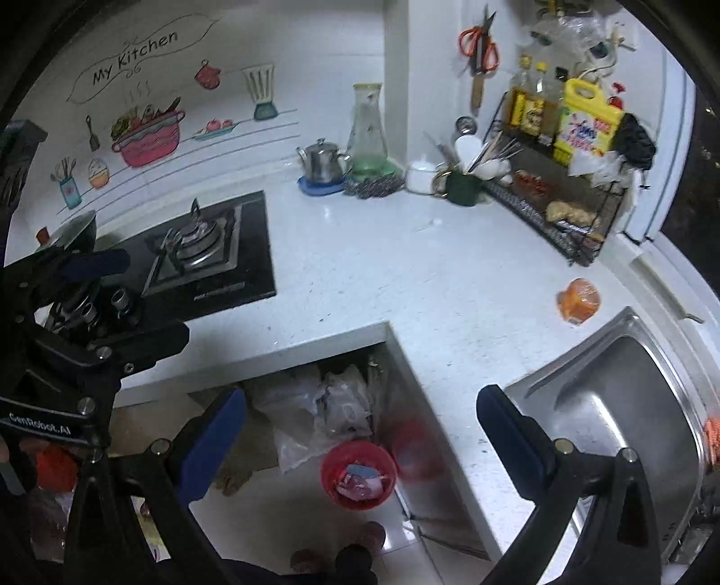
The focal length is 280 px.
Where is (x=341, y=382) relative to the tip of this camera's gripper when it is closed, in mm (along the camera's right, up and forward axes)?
(-60, -164, 587)

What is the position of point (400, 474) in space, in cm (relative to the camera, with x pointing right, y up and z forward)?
(10.4, -46.2, 65.1)

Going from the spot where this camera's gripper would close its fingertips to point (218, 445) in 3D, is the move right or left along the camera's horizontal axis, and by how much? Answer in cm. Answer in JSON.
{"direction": "left", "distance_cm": 5.1}

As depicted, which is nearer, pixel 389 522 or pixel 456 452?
pixel 456 452

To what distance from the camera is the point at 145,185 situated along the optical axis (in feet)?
1.660

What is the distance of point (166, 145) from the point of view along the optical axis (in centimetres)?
46.8

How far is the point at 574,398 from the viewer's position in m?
0.255

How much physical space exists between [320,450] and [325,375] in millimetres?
292

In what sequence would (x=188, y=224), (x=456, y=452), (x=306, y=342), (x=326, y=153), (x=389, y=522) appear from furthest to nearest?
1. (x=389, y=522)
2. (x=326, y=153)
3. (x=188, y=224)
4. (x=306, y=342)
5. (x=456, y=452)

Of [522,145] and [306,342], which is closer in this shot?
[306,342]

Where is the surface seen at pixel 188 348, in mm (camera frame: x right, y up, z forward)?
(-240, -56, 317)

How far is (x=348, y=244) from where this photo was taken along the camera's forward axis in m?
0.461

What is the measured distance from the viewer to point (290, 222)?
51.8 centimetres

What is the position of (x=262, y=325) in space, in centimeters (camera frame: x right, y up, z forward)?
(-13.4, -2.2, 34.2)

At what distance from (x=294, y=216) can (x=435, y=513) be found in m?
0.682

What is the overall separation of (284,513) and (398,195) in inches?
42.72

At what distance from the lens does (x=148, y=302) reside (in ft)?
1.194

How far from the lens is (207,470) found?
0.066 meters

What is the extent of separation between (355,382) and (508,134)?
78.3 cm

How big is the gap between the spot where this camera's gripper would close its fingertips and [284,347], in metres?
0.217

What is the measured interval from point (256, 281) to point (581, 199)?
27.72 inches

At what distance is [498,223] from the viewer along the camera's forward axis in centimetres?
51.9

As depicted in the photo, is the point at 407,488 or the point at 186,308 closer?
the point at 186,308

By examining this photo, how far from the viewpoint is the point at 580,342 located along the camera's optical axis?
305mm

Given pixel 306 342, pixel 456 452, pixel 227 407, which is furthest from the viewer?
pixel 306 342

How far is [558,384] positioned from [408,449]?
1.093 feet

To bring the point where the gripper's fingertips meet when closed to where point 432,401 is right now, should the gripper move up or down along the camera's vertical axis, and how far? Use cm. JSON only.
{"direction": "down", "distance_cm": 6.1}
